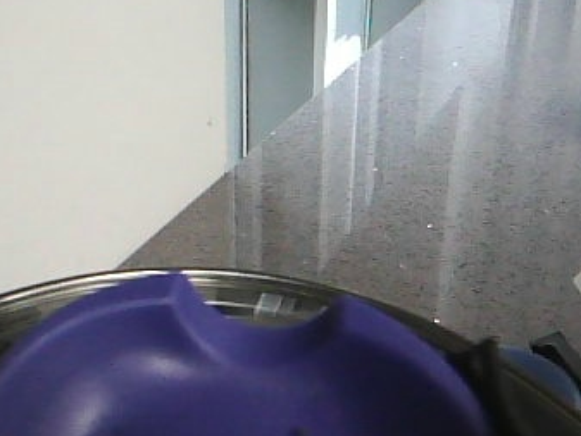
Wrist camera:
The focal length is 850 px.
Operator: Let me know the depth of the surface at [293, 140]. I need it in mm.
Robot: 928 millimetres
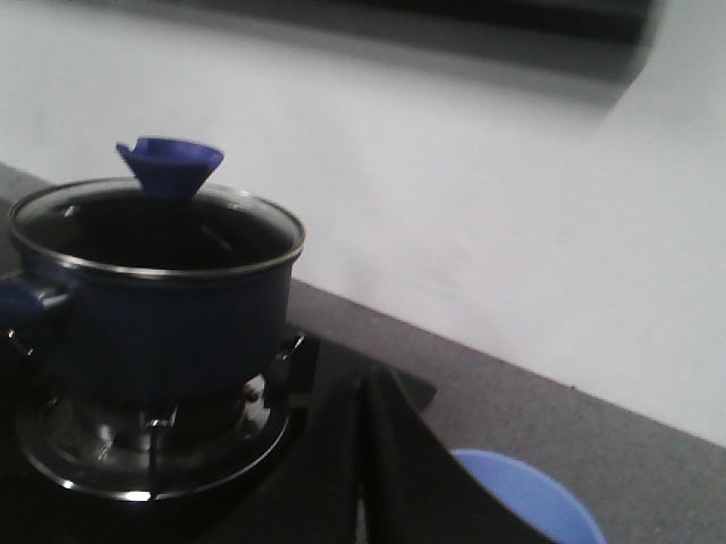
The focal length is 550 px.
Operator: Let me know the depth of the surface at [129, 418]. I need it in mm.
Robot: 338 millimetres
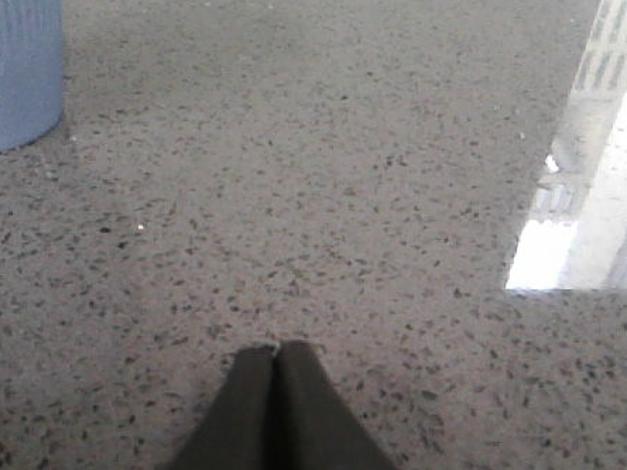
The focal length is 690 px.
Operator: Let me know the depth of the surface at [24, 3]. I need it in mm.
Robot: 195 millimetres
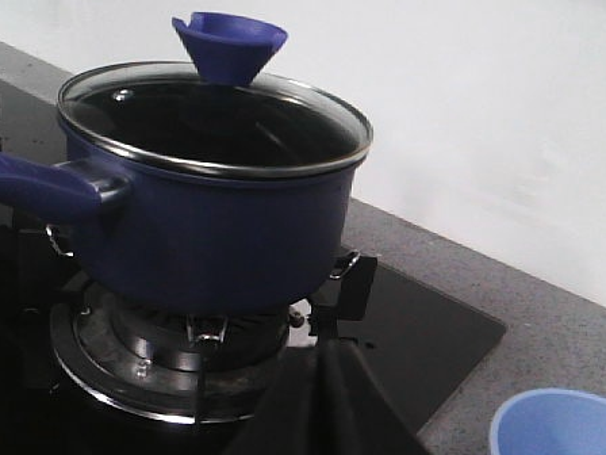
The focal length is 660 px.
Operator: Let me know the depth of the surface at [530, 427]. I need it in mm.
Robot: 270 millimetres
